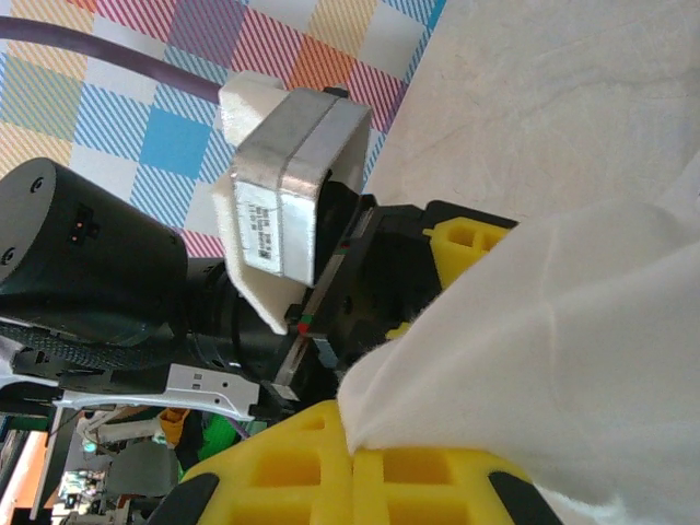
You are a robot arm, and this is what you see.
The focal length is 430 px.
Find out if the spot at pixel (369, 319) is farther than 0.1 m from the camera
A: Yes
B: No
A
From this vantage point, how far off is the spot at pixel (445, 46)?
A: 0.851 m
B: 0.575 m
B
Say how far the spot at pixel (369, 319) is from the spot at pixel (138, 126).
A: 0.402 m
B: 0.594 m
B
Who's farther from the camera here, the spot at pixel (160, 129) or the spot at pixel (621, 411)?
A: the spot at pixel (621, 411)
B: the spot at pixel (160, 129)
B
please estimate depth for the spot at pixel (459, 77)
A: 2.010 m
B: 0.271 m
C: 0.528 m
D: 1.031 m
C
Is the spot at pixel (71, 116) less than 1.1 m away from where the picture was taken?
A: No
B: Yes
B
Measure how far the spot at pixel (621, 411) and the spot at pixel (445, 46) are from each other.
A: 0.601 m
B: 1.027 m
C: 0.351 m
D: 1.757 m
A
